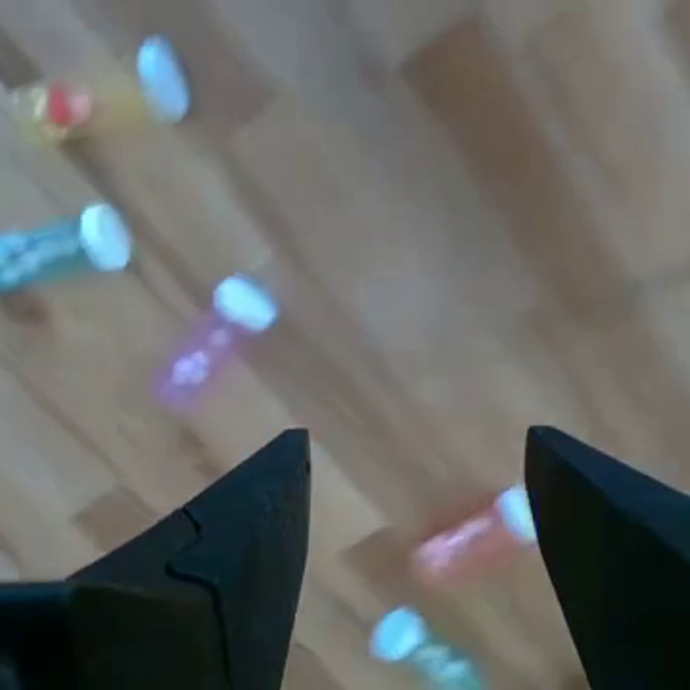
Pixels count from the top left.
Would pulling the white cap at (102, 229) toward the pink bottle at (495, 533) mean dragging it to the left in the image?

No

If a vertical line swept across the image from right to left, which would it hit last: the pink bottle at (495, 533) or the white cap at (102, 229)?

The white cap

